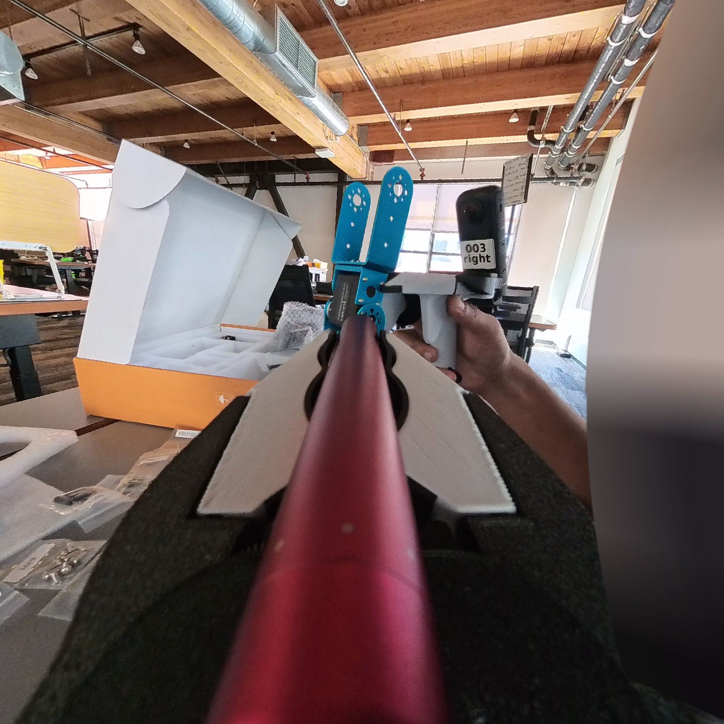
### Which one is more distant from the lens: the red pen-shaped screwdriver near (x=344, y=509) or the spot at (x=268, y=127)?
The spot at (x=268, y=127)

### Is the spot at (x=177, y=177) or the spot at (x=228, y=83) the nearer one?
The spot at (x=177, y=177)

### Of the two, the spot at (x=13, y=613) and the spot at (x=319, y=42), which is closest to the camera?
The spot at (x=13, y=613)

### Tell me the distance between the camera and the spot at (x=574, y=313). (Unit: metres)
4.93m

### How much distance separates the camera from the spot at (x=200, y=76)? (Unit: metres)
3.79m

